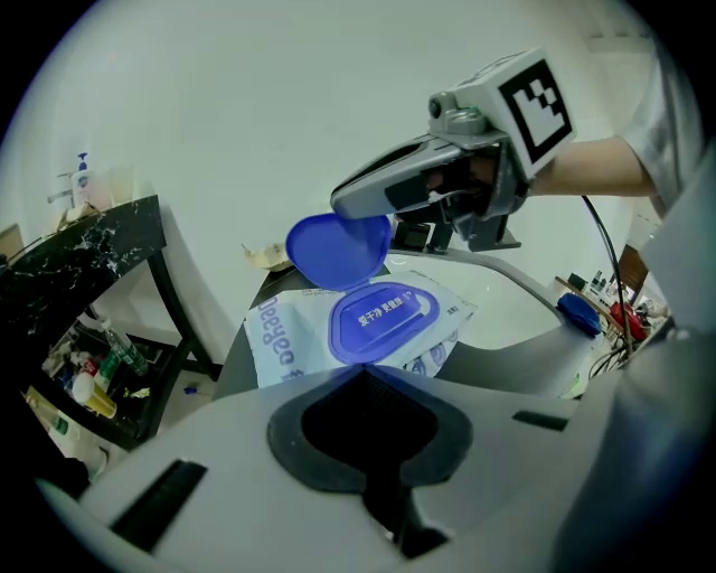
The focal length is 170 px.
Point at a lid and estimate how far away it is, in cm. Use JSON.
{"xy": [337, 253], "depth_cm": 17.1}
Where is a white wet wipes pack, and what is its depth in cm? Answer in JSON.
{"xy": [292, 331], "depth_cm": 10.5}
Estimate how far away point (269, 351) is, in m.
0.097
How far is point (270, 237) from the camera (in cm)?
40.9
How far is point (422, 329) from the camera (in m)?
0.125
